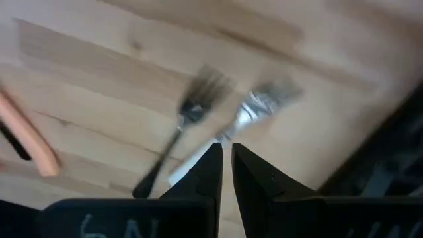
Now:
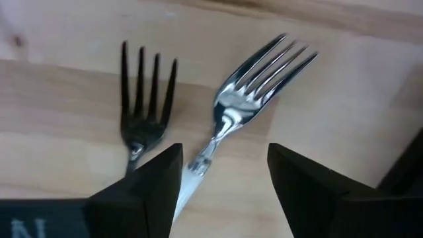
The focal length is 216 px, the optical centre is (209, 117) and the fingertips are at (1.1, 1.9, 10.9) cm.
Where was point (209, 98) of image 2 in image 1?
[237, 98]
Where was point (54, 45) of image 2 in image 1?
[158, 53]
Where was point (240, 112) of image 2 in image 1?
[253, 109]
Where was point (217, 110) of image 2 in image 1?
[239, 106]
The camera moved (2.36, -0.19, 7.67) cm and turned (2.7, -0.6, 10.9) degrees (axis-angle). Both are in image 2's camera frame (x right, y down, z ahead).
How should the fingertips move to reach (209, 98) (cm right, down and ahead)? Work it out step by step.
Match in image 1: (237, 98)
Lens distortion: small
Corrected for the turn = (237, 98) rotated by (-2.7, 0.6, -10.9) degrees = (236, 103)
Disparity in x = 236 - 209 = 27 px
Pixels from centre = 236 - 209 = 27 px
Depth = (focal length * move right - pixels from centre * move ahead) / disparity = (216 * 2.36 - 27 * 7.67) / 27 = (509.76 - 207.09) / 27 = 302.67 / 27 = 11.2 cm
Right of the camera = (x - centre x) * depth / focal length = (209 - 209) * 11.2 / 216 = 0.0 cm
Down from the camera = (y - centre y) * depth / focal length = (98 - 117) * 11.2 / 216 = -1.0 cm
Offset = (right, down, depth) - fingertips = (0.0, -1.0, 11.2) - (1.1, 1.9, 10.9) = (-1.1, -2.9, 0.3) cm
If I closed now, would that point be between the fingertips? no
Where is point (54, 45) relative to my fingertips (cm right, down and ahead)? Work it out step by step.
Match in image 1: (158, 53)
Lens distortion: small
Corrected for the turn = (158, 53) rotated by (-2.7, 0.6, -10.9) degrees = (151, 74)
Disparity in x = 151 - 54 = 97 px
Pixels from centre = 151 - 209 = -58 px
Depth = (focal length * move right - pixels from centre * move ahead) / disparity = (216 * 2.36 - (-58) * 7.67) / 97 = (509.76 - (-444.86)) / 97 = 954.62 / 97 = 9.8 cm
Right of the camera = (x - centre x) * depth / focal length = (54 - 209) * 9.8 / 216 = -7.0 cm
Down from the camera = (y - centre y) * depth / focal length = (45 - 117) * 9.8 / 216 = -3.3 cm
Offset = (right, down, depth) - fingertips = (-7.0, -3.3, 9.8) - (1.1, 1.9, 10.9) = (-8.1, -5.2, -1.1) cm
If I closed now, would that point be between the fingertips? no
